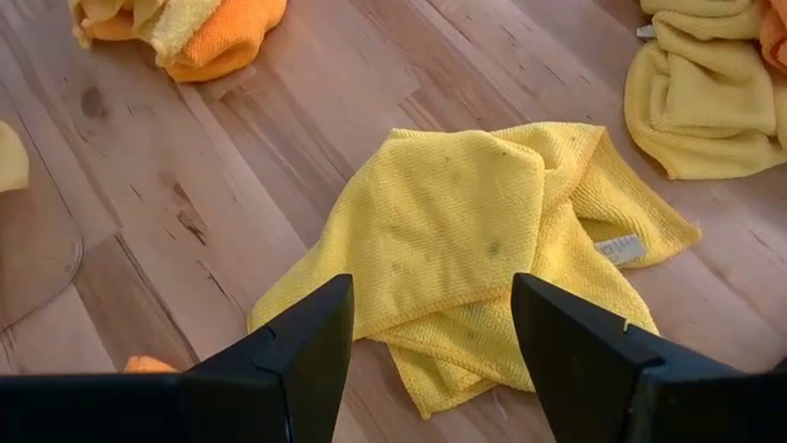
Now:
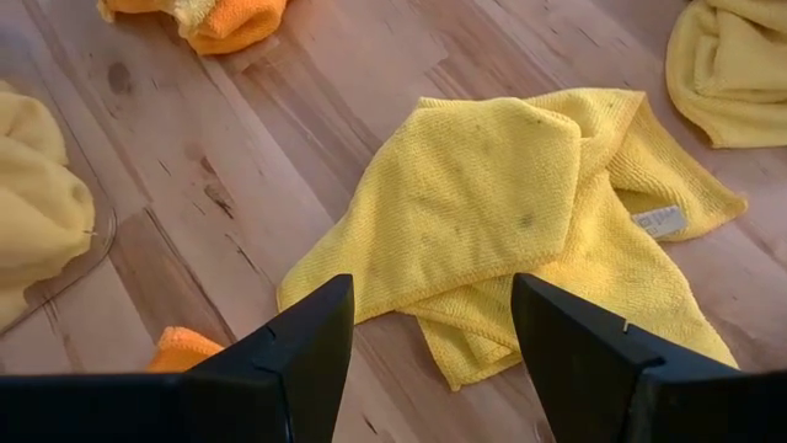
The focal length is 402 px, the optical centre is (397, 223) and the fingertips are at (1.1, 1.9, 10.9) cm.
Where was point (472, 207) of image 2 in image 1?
[442, 235]
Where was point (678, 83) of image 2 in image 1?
[635, 118]
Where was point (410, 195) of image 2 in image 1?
[381, 223]
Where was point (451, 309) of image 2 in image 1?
[422, 336]
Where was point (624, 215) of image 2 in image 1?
[587, 244]
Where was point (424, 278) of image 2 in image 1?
[395, 305]
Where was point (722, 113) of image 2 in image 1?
[676, 147]
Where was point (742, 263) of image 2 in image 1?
[698, 290]
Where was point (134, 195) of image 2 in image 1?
[104, 220]
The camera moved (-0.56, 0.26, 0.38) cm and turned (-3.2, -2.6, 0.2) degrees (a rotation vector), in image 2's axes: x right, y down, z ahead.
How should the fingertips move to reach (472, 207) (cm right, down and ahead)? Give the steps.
In image 1: (442, 235)
Lens distortion: small, but the shift is too small to rely on once the turn is undone
Depth ≈ 20.9 cm
Right of the camera = (x − centre x) × depth ÷ focal length = (472 − 397) × 20.9 ÷ 402 = 3.9 cm
Down from the camera = (y − centre y) × depth ÷ focal length = (207 − 223) × 20.9 ÷ 402 = -0.8 cm
From the fingertips = (right, down, depth) − fingertips = (3.9, -0.8, 20.9) − (1.1, 1.9, 10.9) = (2.8, -2.7, 10.0) cm
Would the fingertips close on that exact spot? no
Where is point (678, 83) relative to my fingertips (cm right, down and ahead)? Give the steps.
In image 1: (635, 118)
Lens distortion: small
With the camera's turn undone = (635, 118) rotated by (3.2, 2.6, -0.2) degrees = (664, 89)
Shift in x = 664 − 678 = -14 px
Pixels from centre = 664 − 397 = 267 px
Depth = (focal length × move right − pixels from centre × move ahead) ÷ shift = (402 × (-0.56) − 267 × 0.38) ÷ (-14) = (-225.12 − 101.46) ÷ (-14) = -326.58 ÷ (-14) = 23.3 cm
Right of the camera ≈ 16.5 cm
Down from the camera ≈ -8.3 cm
From the fingertips = (right, down, depth) − fingertips = (16.5, -8.3, 23.3) − (1.1, 1.9, 10.9) = (15.4, -10.2, 12.4) cm
Would the fingertips close on that exact spot? no
